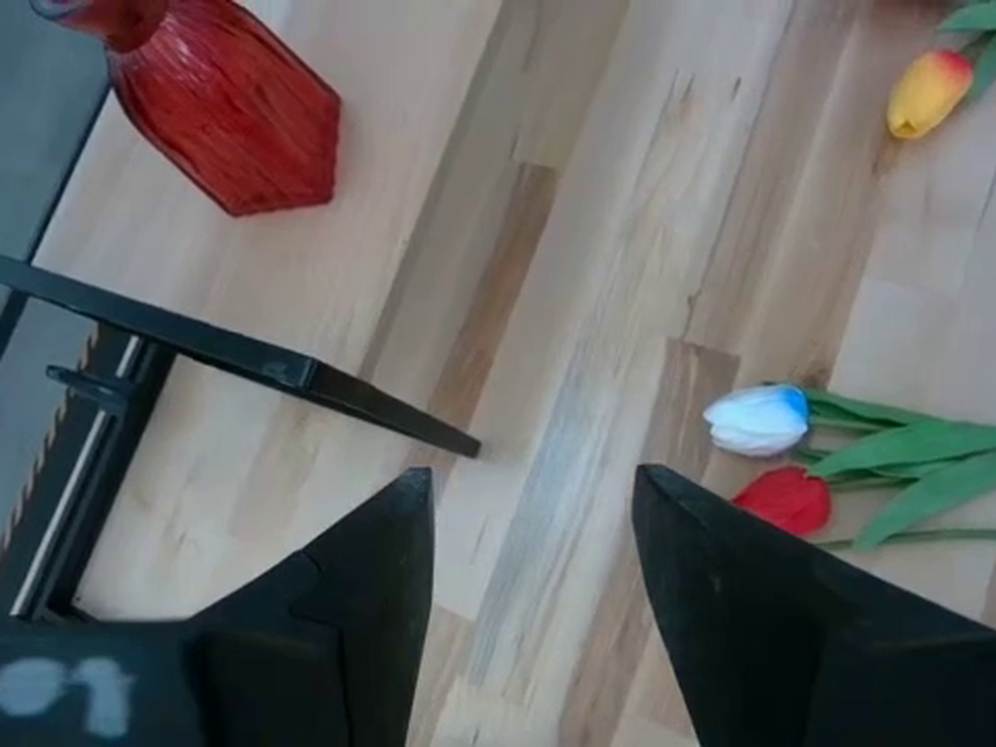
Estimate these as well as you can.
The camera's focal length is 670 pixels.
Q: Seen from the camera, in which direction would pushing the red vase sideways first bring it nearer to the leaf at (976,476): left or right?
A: Right
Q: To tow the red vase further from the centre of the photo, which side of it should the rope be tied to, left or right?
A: Left
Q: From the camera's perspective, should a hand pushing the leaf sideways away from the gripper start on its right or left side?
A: Left
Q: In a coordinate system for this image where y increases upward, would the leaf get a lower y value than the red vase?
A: Yes
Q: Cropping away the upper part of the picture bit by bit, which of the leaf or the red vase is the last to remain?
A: The leaf
